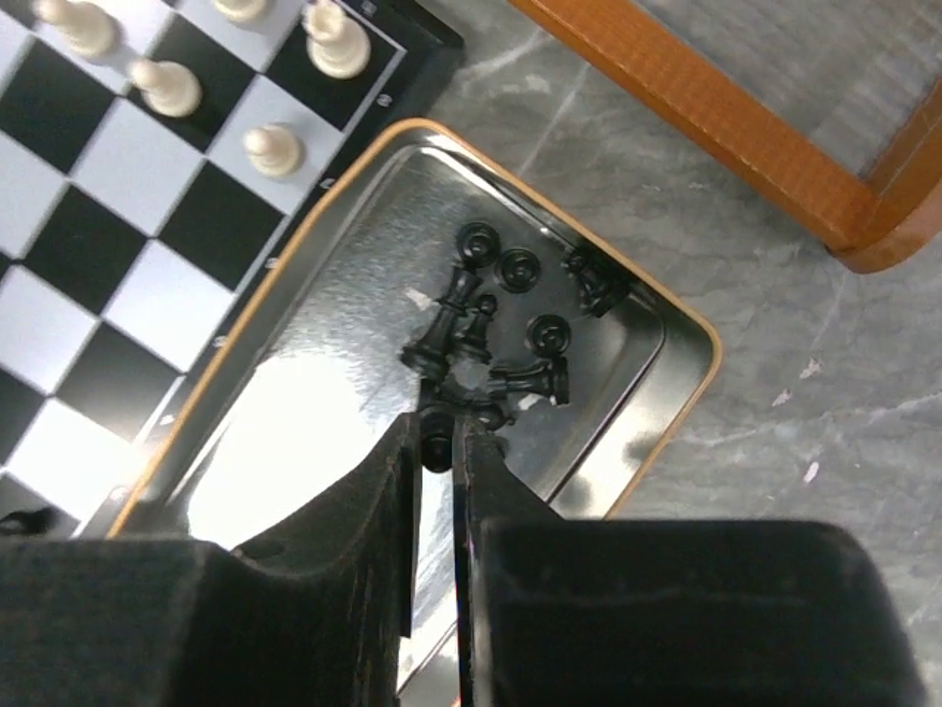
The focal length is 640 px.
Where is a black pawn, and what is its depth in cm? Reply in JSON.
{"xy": [421, 357], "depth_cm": 21.8}
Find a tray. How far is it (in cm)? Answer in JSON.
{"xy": [305, 389], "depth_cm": 22.9}
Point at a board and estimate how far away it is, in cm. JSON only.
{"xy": [62, 227], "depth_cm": 20.5}
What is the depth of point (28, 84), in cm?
19.8
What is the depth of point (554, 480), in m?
0.235
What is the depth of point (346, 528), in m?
0.084
